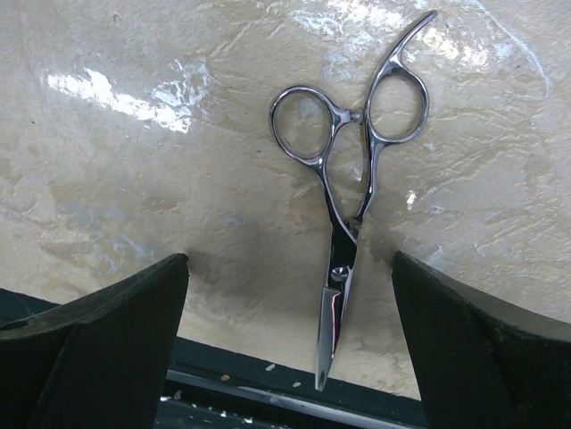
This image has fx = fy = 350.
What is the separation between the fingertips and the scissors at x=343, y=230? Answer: 0.027 metres
